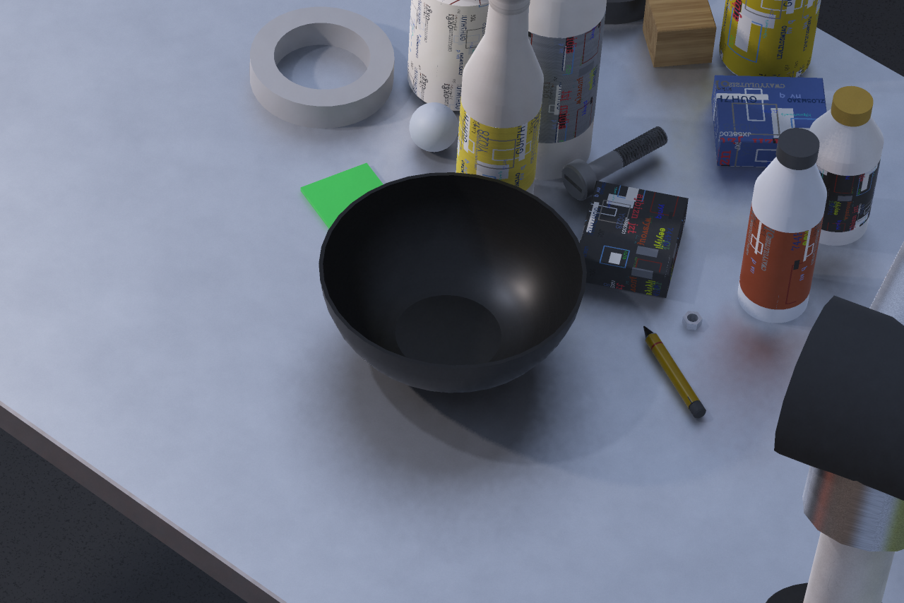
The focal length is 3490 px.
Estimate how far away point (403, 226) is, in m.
2.597
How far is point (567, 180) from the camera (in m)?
2.675
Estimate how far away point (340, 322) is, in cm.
248.6
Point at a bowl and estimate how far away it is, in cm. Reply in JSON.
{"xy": [452, 280], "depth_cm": 260.6}
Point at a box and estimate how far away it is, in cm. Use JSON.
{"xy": [632, 238], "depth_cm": 261.8}
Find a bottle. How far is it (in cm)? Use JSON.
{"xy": [783, 231], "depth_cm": 253.0}
